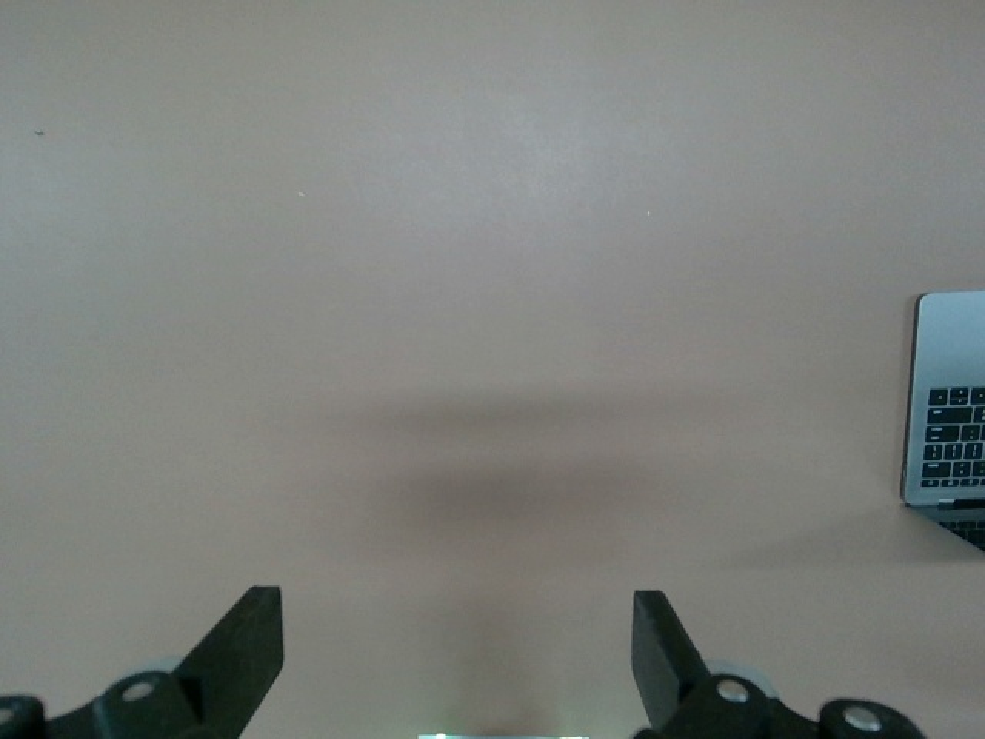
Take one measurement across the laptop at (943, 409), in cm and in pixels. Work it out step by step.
Actual span ≈ 23.2 cm
Opposite edges: (943, 293), (943, 525)
Apparent span = 525 - 293 = 232 px
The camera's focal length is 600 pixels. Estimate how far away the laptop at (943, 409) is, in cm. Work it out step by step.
Distance from the camera = focal length · actual span / apparent span = 600 · 23.2 / 232 = 60.0 cm
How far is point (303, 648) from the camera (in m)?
0.658
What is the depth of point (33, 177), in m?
0.575
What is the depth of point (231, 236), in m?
0.577
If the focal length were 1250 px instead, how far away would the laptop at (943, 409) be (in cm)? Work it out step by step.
Distance from the camera = focal length · actual span / apparent span = 1250 · 23.2 / 232 = 125.0 cm
